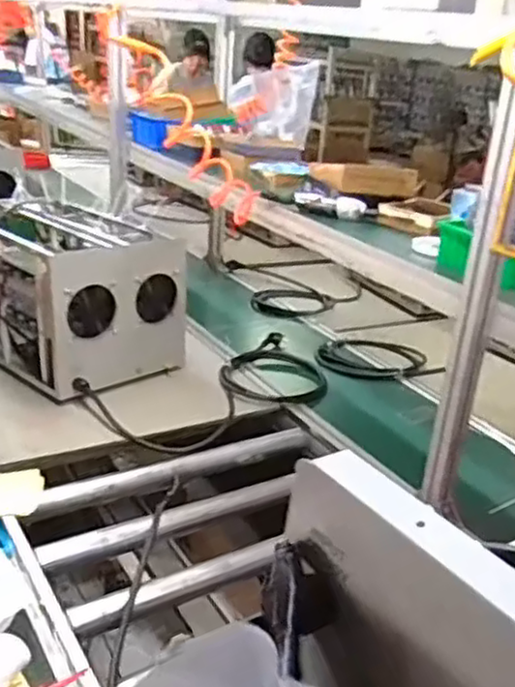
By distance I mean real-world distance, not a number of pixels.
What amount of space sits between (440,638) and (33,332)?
1.420 m

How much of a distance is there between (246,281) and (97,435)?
4.077ft

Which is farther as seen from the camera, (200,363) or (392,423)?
(200,363)

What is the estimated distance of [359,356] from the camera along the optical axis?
75.22 inches

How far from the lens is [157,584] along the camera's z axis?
45.92 inches

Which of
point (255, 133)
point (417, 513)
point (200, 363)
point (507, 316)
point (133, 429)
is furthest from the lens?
point (255, 133)

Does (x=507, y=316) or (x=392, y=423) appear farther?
(x=392, y=423)

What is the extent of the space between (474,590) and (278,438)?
3.952 feet

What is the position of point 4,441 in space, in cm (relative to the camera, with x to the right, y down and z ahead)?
(-49.5, 19.9, 144.8)

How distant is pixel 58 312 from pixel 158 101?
972mm

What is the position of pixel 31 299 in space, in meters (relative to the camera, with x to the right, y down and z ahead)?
(-0.467, -0.086, 1.554)

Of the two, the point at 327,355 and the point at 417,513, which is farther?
the point at 327,355

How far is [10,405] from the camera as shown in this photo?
155.4cm

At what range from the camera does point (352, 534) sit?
324 mm

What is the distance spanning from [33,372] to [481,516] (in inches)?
39.82

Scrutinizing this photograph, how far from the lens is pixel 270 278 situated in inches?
99.48

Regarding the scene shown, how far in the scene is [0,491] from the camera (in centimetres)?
100.9

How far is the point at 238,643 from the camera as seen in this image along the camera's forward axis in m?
0.289

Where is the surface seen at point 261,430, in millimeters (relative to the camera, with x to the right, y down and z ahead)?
(11, 191, 1537)

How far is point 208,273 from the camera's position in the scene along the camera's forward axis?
266.8 cm

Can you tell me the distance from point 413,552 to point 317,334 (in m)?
1.724

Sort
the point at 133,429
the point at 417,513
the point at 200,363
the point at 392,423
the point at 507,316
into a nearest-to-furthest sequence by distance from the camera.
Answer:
the point at 417,513 < the point at 507,316 < the point at 133,429 < the point at 392,423 < the point at 200,363

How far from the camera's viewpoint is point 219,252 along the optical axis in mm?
2645
